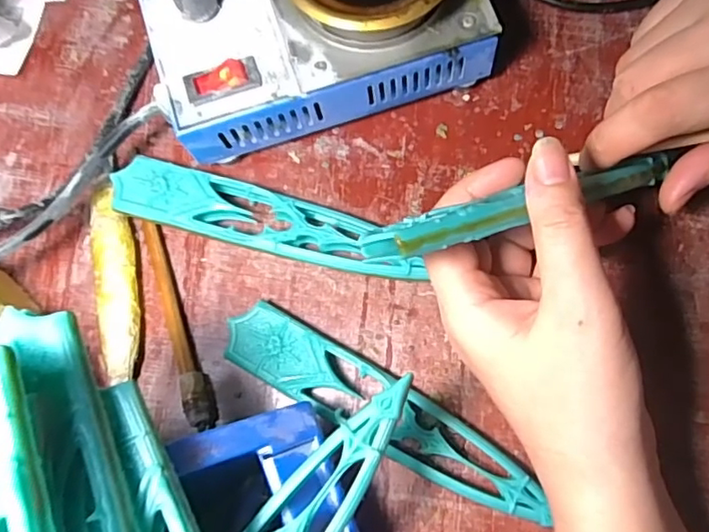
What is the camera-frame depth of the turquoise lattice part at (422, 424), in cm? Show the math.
Edges: (228, 323), (550, 517)
True size parallel to the image plane ≈ 16.6 cm
Size in the image = √((550 - 228)² + (517 - 323)²) = 376 px
Focal length ≈ 570 px
Depth = focal length · true size / size in the image = 570 · 16.6 / 376 = 25.2 cm
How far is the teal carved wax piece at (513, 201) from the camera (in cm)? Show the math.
Edges: (365, 252), (670, 161)
True size parallel to the image plane ≈ 12.4 cm
Size in the image = √((670 - 365)² + (252 - 161)²) = 318 px
Depth = focal length · true size / size in the image = 570 · 12.4 / 318 = 22.2 cm
